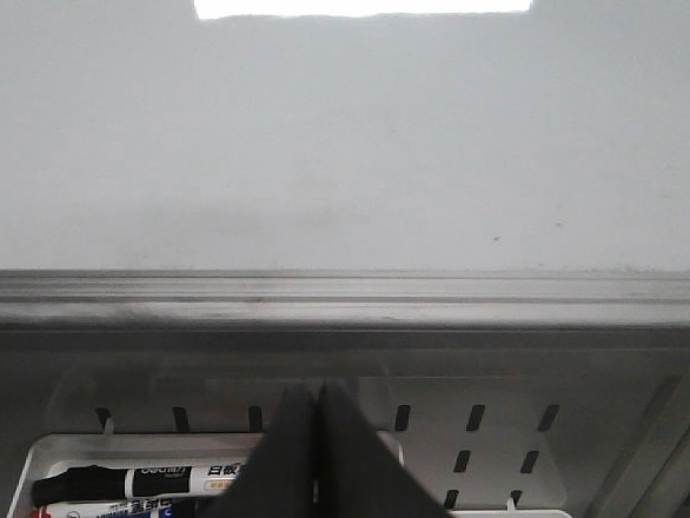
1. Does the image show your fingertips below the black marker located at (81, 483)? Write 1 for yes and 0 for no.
0
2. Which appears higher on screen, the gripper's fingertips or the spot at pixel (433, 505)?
the gripper's fingertips
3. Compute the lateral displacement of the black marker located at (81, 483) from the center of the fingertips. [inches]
4.8 inches to the left
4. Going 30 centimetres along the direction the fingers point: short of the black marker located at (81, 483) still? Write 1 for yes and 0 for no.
0
